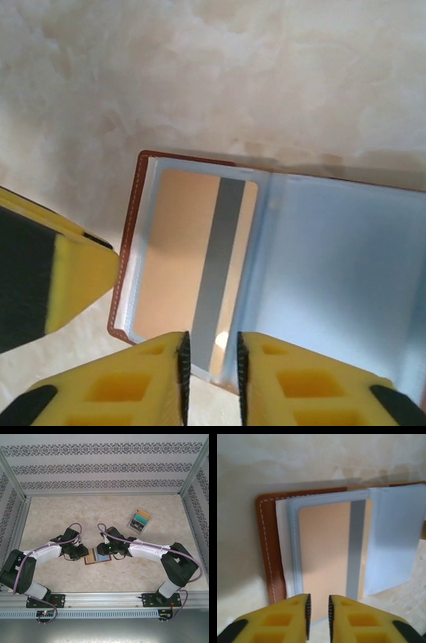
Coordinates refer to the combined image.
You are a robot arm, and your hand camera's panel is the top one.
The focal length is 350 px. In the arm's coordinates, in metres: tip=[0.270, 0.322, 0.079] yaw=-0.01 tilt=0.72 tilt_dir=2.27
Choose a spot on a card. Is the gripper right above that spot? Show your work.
Card: at (176, 257)
Going straight down, the gripper lands at: (282, 312)
Gap right in the image ≈ -0.051 m
Gap up in the image ≈ 0.021 m
Image right, in the arm's axes = (cos(yaw), sin(yaw)) = (cos(-0.01), sin(-0.01)) = (1.000, -0.010)
Image up, in the arm's axes = (-sin(yaw), cos(yaw)) = (0.010, 1.000)
Move = gap right · image right + gap up · image up = -0.051 · (1.000, -0.010) + 0.021 · (0.010, 1.000) = (-0.051, 0.022) m
New position = tip + move = (0.270, 0.322) + (-0.051, 0.022) = (0.219, 0.344) m
Length of the move = √((-0.051)² + 0.022²) = 0.056 m
Lined up (within 0.02 m)? 0.056 ≥ 0.02, so no
